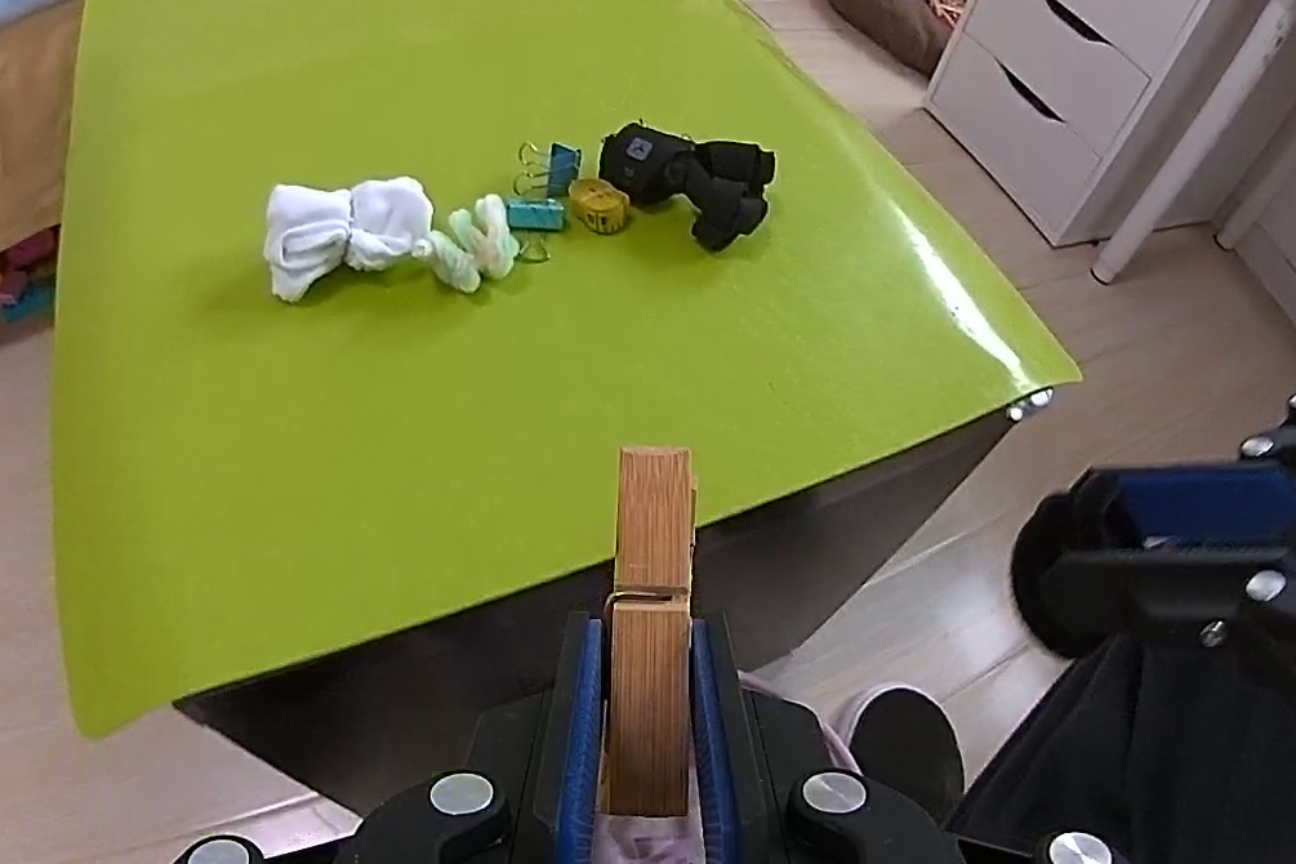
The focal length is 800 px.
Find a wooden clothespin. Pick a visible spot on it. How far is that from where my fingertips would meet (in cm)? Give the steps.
Where the fingertips would meet: pixel (647, 655), depth ~ 13.1 cm
Wooden clothespin: pixel (655, 479), depth ~ 12.9 cm
Forward = object depth - fingertip depth = 12.9 - 13.1 = -0.2 cm
Right of the fingertips ~ 0.1 cm
Down from the fingertips ~ -3.0 cm
Straight-line distance = sqrt(forward**2 + right**2 + down**2) = sqrt((-0.2)**2 + 0.1**2 + (-3.0)**2) = 3.0 cm
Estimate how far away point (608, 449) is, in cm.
29.3
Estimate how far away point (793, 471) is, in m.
0.302
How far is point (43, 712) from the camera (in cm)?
51.3
